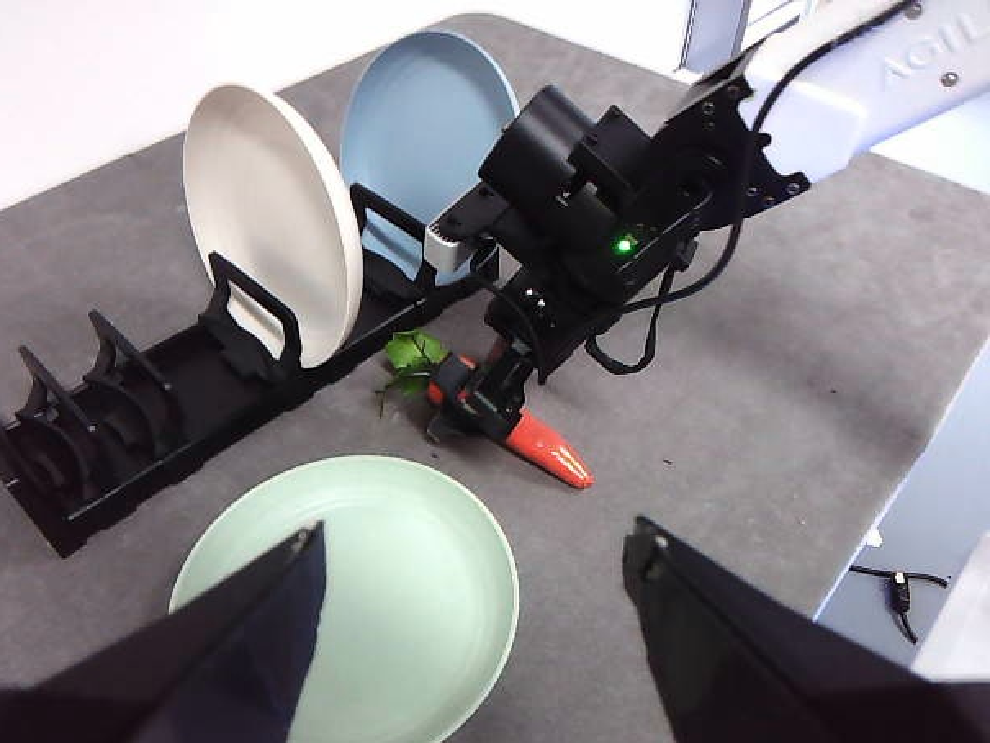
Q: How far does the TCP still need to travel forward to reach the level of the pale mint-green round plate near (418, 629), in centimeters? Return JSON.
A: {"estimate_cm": 25.9}
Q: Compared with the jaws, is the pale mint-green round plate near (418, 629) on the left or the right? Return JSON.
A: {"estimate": "left"}
